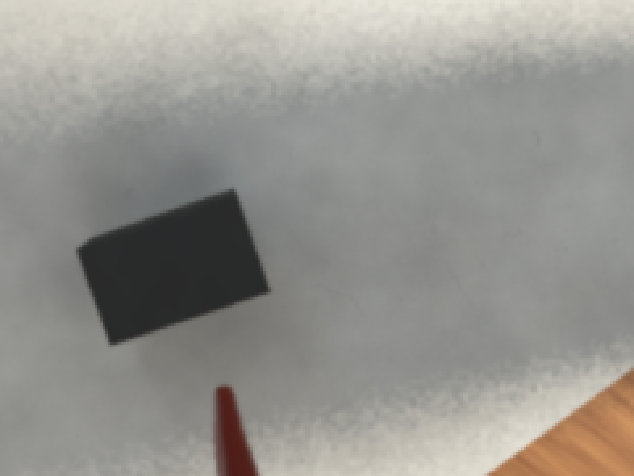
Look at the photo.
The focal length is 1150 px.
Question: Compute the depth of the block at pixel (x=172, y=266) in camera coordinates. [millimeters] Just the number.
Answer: 366

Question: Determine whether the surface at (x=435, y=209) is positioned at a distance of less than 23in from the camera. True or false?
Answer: True

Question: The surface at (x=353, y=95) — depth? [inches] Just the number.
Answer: 16.6

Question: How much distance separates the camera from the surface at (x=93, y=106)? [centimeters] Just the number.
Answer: 41.2

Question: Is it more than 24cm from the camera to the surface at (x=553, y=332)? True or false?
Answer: True

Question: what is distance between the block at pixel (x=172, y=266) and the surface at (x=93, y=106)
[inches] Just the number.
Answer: 3.2

